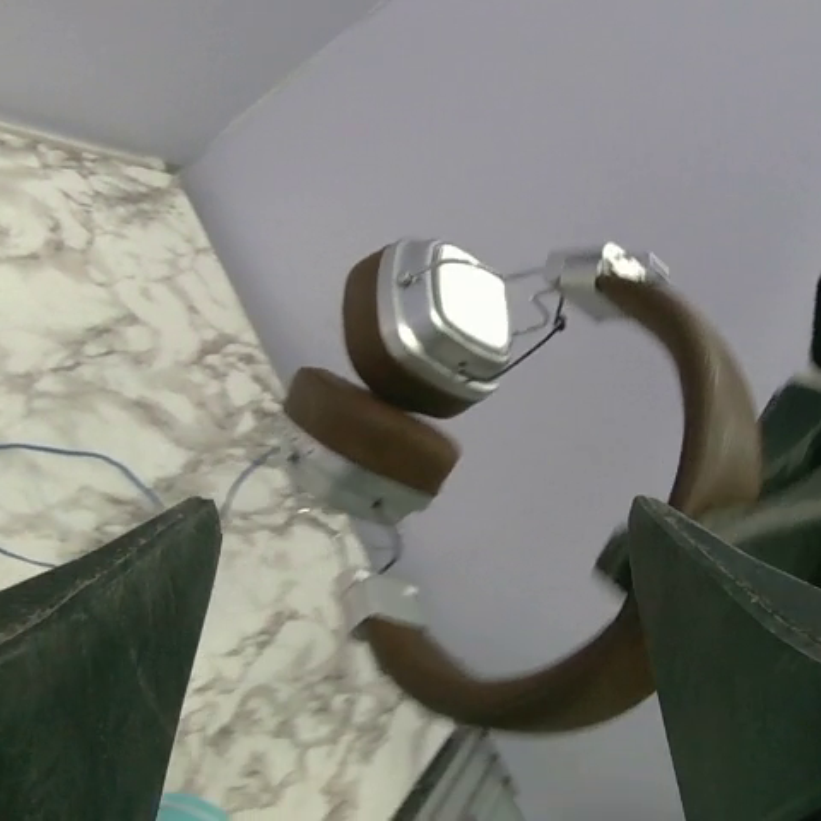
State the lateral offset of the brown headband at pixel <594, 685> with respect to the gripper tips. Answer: 1.6in to the right
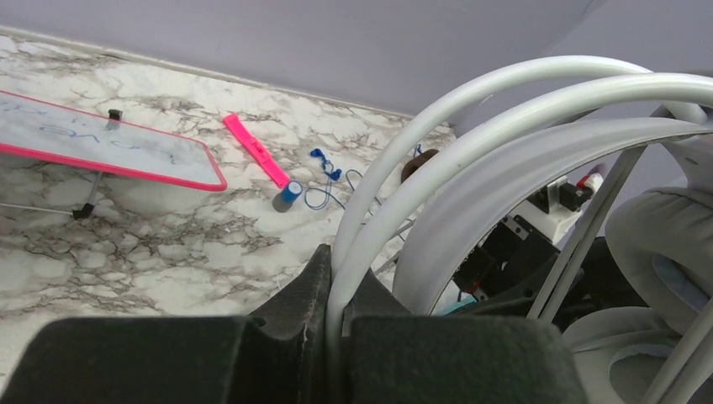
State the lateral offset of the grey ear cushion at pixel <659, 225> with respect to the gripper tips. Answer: 4.8in to the right
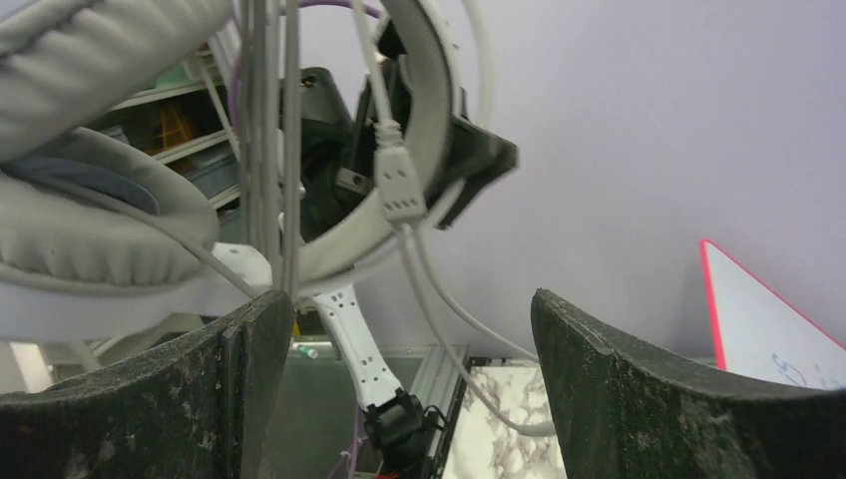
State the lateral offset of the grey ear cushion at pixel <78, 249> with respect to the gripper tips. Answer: 3.7in to the left
